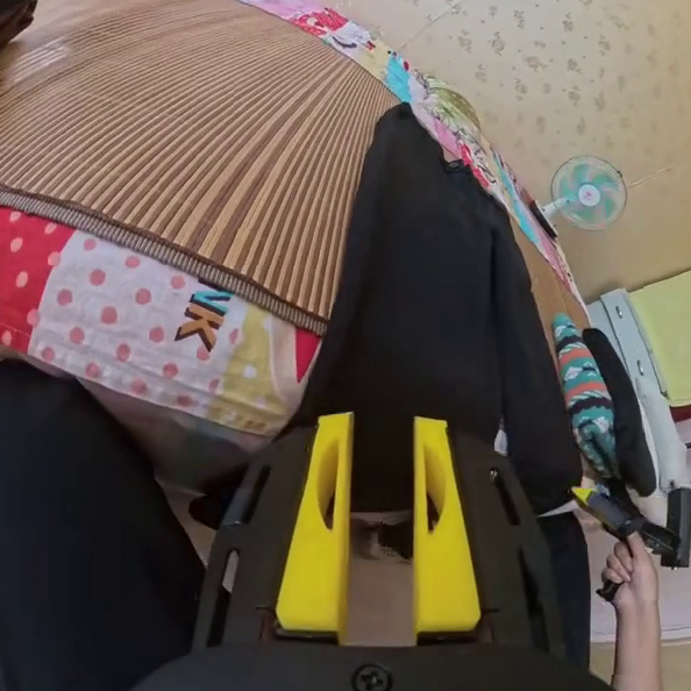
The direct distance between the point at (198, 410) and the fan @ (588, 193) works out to 230 cm.
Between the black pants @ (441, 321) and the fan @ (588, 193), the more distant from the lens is the fan.
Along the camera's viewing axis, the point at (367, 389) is 31 cm out.
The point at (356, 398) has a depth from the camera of 30 cm.
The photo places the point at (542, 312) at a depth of 92 cm.
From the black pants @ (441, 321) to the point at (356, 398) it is 19 cm.
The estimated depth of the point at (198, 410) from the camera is 25 cm.
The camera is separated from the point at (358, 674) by 4 cm.
